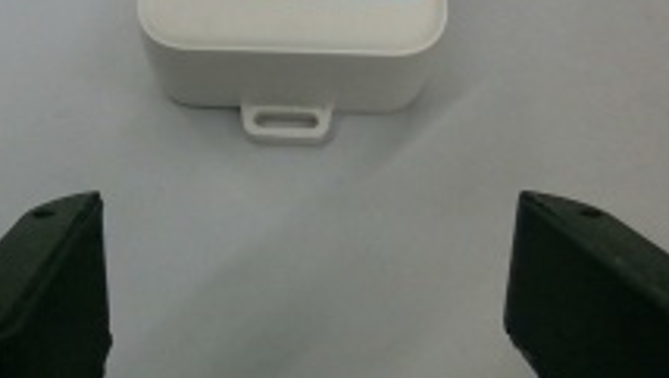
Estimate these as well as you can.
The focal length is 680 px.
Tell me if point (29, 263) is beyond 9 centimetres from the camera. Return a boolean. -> False
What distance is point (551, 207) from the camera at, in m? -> 0.096
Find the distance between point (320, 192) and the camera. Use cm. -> 17.0
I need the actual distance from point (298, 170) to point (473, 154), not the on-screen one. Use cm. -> 4.5
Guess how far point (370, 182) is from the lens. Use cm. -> 17.3
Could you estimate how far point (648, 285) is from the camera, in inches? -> 3.0
